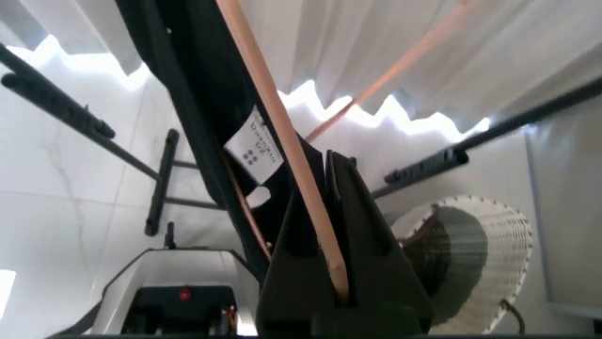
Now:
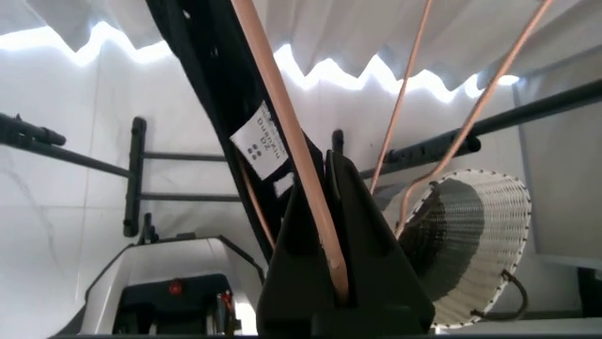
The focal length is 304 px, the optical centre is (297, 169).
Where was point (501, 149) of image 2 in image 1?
[513, 194]
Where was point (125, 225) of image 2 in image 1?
[147, 224]
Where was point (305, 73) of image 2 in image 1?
[325, 107]
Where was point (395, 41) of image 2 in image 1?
[409, 81]
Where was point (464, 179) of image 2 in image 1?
[467, 209]
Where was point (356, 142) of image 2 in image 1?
[369, 170]
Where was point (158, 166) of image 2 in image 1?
[184, 174]
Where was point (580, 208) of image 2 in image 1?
[593, 256]
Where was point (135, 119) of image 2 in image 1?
[171, 130]
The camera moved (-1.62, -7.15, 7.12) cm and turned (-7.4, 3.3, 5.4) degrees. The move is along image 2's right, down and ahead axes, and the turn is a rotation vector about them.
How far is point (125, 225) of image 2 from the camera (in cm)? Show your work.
Same point in image 1: (147, 224)
Lens distortion: small
With the camera's turn undone = (147, 224) rotated by (7.4, -3.3, -5.4) degrees = (132, 200)
Parallax in y = 200 - 225 = -25 px
Pixels from centre = 200 - 169 = 31 px
Depth = (focal length * move down - pixels from centre * move ahead) / parallax = (304 * (-7.15) - 31 * 7.12) / (-25) = (-2173.6 - 220.72) / (-25) = -2394.32 / (-25) = 95.8 cm
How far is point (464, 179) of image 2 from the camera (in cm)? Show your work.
Same point in image 1: (467, 209)
Lens distortion: small
With the camera's turn undone = (467, 209) rotated by (7.4, -3.3, -5.4) degrees = (445, 154)
Parallax in y = 154 - 179 = -25 px
Pixels from centre = 154 - 169 = -15 px
Depth = (focal length * move down - pixels from centre * move ahead) / parallax = (304 * (-7.15) - (-15) * 7.12) / (-25) = (-2173.6 - (-106.8)) / (-25) = -2066.8 / (-25) = 82.7 cm
